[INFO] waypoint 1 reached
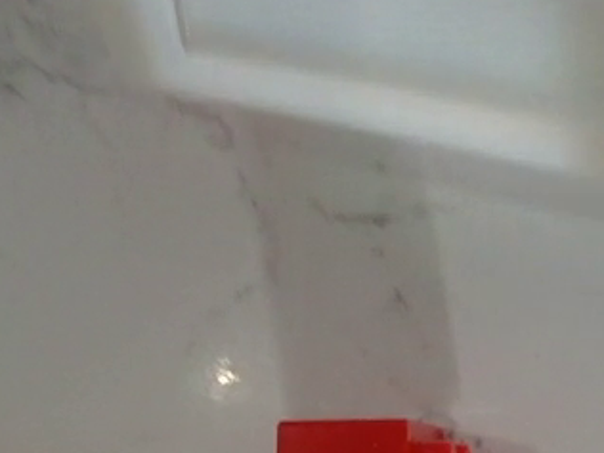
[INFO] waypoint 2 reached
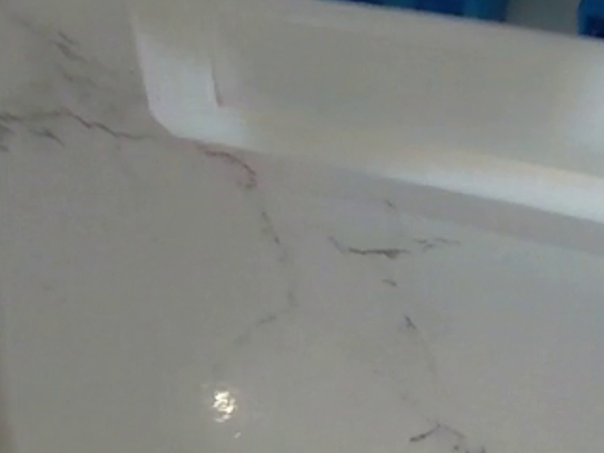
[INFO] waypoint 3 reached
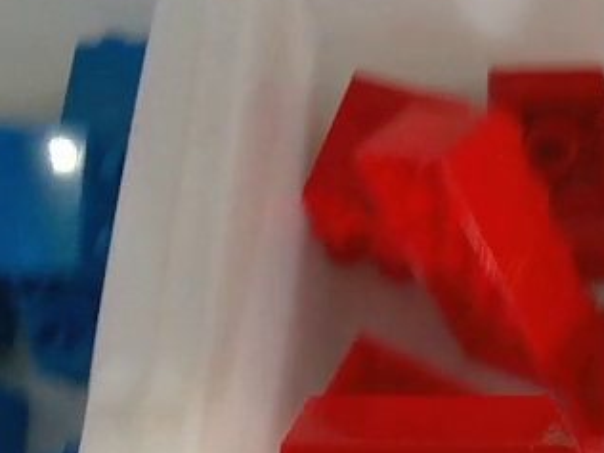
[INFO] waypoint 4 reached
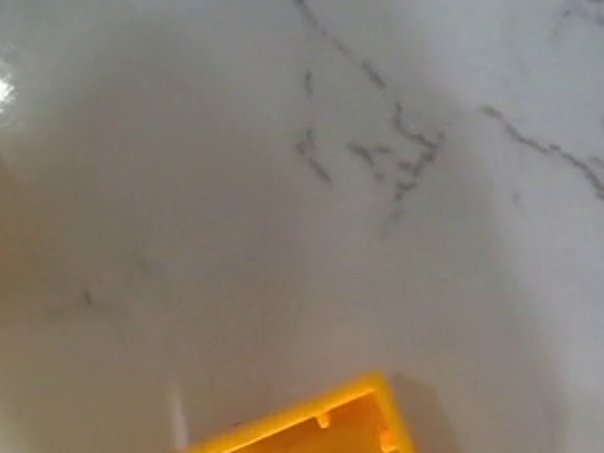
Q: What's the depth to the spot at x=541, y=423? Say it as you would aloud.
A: ninety-one millimetres
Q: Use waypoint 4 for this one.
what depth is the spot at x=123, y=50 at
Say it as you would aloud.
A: ninety-nine millimetres
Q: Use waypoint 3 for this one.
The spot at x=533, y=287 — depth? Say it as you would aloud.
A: one hundred fifty-nine millimetres
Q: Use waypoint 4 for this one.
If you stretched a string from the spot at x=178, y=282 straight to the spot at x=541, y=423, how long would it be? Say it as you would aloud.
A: forty-nine millimetres
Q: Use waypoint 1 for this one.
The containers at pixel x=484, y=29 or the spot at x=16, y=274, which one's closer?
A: the containers at pixel x=484, y=29
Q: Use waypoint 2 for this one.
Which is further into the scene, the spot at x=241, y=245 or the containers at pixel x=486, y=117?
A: the spot at x=241, y=245
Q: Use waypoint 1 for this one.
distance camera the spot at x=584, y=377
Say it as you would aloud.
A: one hundred twenty-two millimetres
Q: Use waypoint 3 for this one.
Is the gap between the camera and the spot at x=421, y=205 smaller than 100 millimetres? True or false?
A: false
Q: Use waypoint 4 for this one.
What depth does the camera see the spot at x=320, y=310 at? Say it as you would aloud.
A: ninety-five millimetres
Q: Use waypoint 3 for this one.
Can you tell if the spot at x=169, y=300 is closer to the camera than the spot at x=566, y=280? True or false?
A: true
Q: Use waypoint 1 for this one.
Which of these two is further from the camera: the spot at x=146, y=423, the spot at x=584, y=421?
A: the spot at x=146, y=423
